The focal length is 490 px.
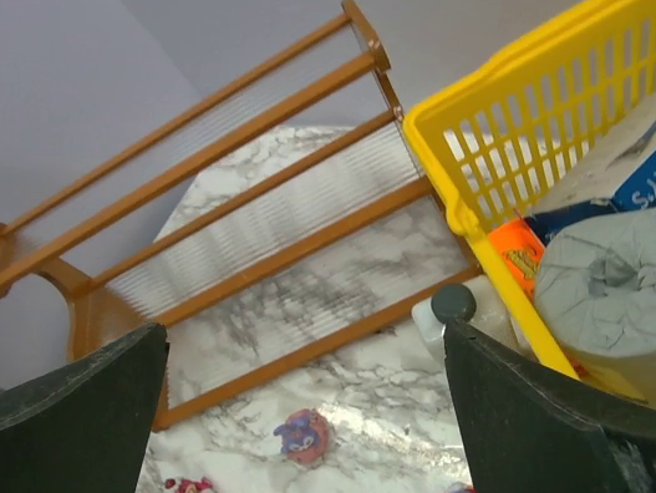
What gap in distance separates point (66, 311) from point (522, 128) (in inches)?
31.55

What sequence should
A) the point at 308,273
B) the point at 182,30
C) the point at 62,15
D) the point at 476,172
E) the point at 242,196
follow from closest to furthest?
the point at 476,172, the point at 242,196, the point at 308,273, the point at 62,15, the point at 182,30

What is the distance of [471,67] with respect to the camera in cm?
64.6

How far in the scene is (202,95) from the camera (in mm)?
1010

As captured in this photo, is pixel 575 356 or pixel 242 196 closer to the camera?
pixel 575 356

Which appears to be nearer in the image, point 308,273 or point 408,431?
point 408,431

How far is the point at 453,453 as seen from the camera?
1.653 feet

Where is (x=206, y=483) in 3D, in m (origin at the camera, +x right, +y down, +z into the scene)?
(-0.152, 0.295, 0.593)

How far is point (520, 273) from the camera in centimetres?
39.1

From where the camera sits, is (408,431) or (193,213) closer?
(408,431)

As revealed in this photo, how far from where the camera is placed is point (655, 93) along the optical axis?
0.47 metres

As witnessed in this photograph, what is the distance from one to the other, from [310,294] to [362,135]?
0.24 m

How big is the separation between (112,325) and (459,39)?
598mm

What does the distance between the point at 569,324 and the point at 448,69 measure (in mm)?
461

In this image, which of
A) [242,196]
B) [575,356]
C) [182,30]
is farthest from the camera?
[182,30]

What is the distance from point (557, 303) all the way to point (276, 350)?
0.43 metres

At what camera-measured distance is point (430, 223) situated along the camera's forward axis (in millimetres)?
677

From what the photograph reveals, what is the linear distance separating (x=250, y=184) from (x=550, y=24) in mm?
580

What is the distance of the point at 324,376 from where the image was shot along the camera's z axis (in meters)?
0.62

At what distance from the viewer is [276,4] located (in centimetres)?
71.3

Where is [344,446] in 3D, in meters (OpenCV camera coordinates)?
(0.019, 0.233, 0.559)

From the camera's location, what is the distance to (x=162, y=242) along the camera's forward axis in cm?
64.9

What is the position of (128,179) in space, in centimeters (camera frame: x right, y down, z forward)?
(-22.1, -7.4, 54.2)
